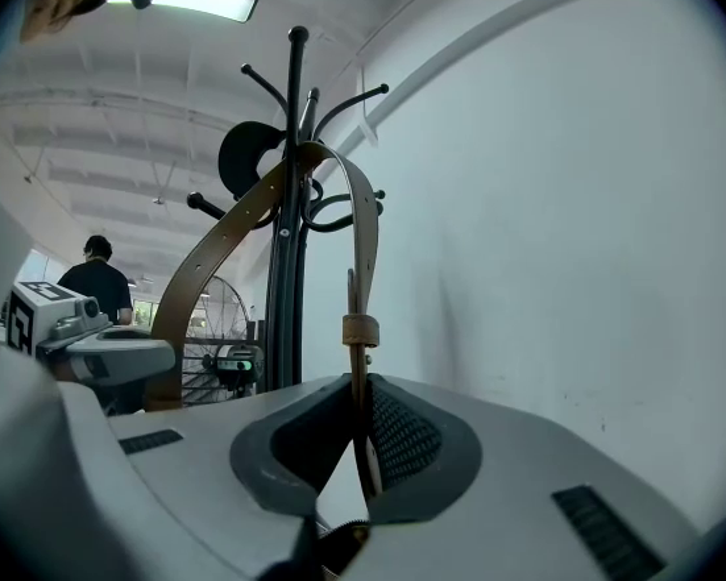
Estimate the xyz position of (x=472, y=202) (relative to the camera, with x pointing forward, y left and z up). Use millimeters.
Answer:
(422, -268, 211)

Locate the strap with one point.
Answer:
[361, 266]

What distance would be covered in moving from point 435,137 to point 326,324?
86.4 centimetres

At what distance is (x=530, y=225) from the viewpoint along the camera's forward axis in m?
0.32

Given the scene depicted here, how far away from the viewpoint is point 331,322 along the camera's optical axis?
877 millimetres

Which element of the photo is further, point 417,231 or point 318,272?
point 318,272

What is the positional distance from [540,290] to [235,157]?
0.57 meters

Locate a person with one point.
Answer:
(98,283)

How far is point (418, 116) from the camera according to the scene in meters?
0.58

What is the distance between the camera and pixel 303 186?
252 mm

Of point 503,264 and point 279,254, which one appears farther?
point 503,264

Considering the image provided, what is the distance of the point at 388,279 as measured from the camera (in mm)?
622

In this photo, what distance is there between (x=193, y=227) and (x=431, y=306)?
532.6 centimetres

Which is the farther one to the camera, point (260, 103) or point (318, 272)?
point (260, 103)

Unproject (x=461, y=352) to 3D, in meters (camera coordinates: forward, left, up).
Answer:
(0.412, -0.219, -0.140)

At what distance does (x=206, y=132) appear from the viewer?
1711mm

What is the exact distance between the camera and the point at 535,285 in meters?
0.31

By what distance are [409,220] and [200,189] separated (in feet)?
13.50

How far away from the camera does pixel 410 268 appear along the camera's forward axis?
0.56 metres
